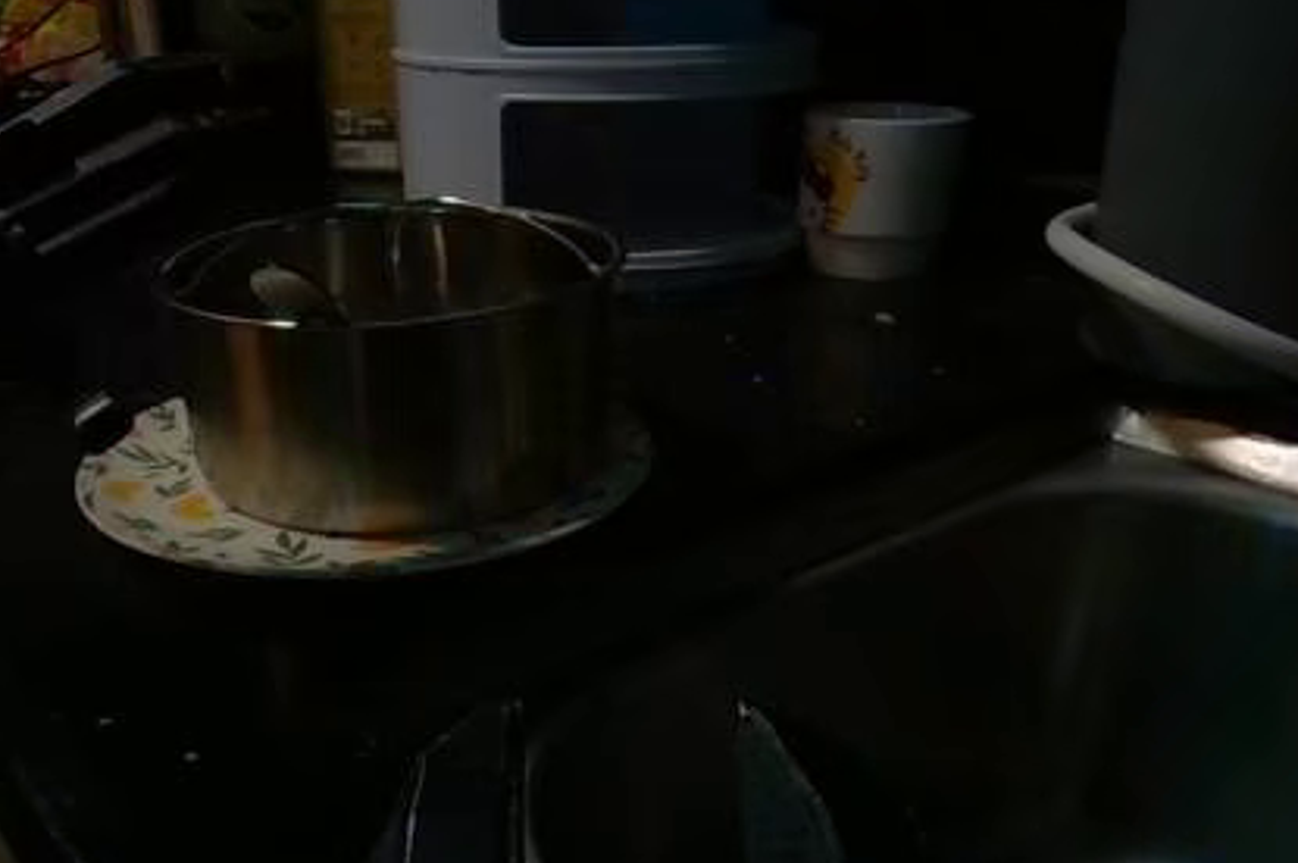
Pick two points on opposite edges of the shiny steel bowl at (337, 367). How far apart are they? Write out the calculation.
Physical size ≈ 14.0 cm
Edge pixels: (167, 367), (608, 367)
Apparent size = 608 - 167 = 441 px
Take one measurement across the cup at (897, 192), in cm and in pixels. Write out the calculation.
Physical size ≈ 7.6 cm
Edge pixels: (803, 183), (949, 197)
Apparent size = √((949 - 803)² + (197 - 183)²) = 147 px
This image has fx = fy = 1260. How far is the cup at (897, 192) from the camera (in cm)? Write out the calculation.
Distance from the camera = focal length × physical size / apparent size = 1260 × 7.6 / 147 = 65.1 cm
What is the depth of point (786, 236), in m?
0.696
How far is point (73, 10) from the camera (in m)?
1.147
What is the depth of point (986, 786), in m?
0.533
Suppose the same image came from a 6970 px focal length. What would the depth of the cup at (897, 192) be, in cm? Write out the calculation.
Distance from the camera = focal length × physical size / apparent size = 6970 × 7.6 / 147 = 360.4 cm
